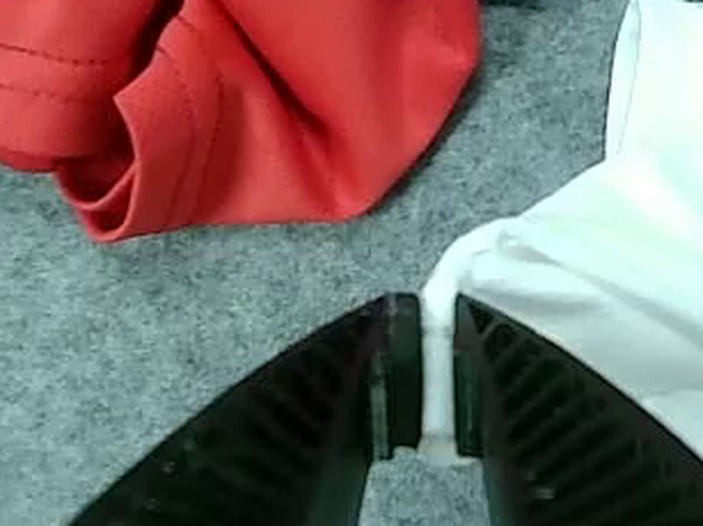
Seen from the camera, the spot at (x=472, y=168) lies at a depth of 195 mm.
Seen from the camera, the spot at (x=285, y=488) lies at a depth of 99 mm.
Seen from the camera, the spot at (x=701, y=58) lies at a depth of 173 mm.
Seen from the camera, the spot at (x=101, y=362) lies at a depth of 214 mm.
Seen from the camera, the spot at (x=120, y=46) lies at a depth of 174 mm.
